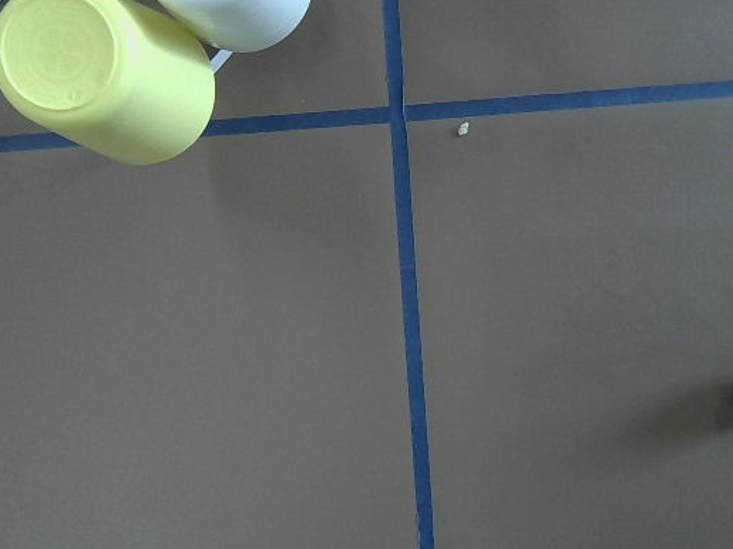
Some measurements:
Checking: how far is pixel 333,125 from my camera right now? 40.0 centimeters.
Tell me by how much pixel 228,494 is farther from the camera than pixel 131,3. 15.9 centimeters.
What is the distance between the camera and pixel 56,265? 41.6 centimeters.
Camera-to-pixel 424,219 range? 40.2 centimeters.
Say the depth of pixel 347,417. 41.6 centimeters.
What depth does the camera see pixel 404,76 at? 39.5 centimeters.
